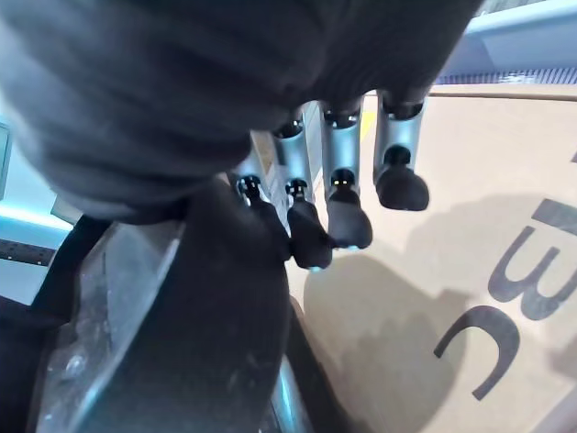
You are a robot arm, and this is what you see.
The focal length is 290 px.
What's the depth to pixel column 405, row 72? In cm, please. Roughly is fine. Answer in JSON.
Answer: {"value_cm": 8}
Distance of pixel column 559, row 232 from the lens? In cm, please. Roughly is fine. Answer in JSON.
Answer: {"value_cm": 18}
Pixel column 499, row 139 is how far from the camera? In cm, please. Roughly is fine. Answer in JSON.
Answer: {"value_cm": 22}
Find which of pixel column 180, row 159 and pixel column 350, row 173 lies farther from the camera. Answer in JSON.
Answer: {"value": "pixel column 350, row 173"}
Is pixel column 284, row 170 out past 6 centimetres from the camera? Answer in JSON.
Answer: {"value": true}
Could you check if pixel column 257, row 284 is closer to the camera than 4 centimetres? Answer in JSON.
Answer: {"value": false}
